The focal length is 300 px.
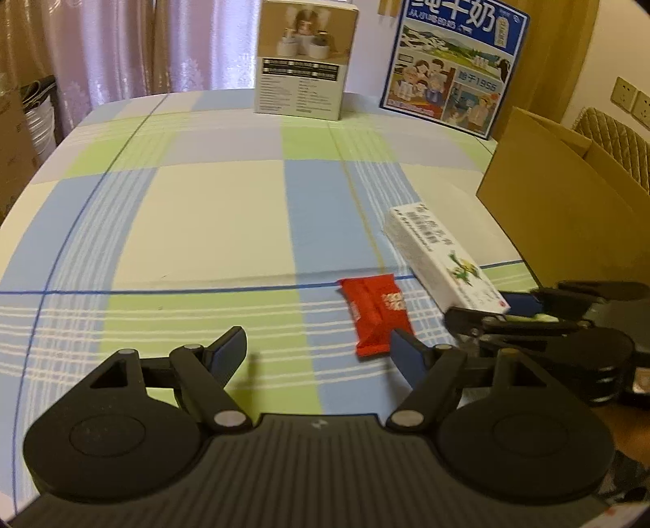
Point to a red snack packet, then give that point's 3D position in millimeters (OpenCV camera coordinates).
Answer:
[376, 313], at (36, 36, 193)

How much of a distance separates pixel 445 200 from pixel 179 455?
1.123 ft

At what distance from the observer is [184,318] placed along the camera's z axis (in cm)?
18.6

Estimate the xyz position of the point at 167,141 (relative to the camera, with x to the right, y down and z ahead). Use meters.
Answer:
(-0.197, -0.151, 0.336)

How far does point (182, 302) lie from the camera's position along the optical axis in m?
0.194

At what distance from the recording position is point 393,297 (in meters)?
0.202

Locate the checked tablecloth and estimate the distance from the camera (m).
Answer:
(219, 228), 0.246 m

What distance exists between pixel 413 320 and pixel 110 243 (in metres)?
0.256

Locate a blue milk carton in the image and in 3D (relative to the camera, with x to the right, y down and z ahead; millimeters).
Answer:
[455, 65], at (234, -334, 409)

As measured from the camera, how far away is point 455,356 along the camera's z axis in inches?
3.56

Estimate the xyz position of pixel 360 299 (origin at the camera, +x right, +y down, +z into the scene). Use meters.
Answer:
(0.026, 0.027, 0.200)

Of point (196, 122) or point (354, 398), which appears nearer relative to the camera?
point (354, 398)

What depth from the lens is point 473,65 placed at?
1.303 ft

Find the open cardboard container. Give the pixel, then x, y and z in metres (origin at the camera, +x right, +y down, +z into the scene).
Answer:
(561, 228), at (0.225, -0.028, 0.216)

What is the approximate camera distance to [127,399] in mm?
58

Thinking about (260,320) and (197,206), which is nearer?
(260,320)

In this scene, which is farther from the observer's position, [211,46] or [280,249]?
[211,46]

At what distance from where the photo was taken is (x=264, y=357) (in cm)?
17.8

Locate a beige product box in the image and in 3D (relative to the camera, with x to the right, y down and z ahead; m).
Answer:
[305,61], at (-0.021, -0.272, 0.355)

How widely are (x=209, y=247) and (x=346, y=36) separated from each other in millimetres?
329

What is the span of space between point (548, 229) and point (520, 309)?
11.0cm

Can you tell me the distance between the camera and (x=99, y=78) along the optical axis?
867 mm

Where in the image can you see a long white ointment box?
(443, 264)
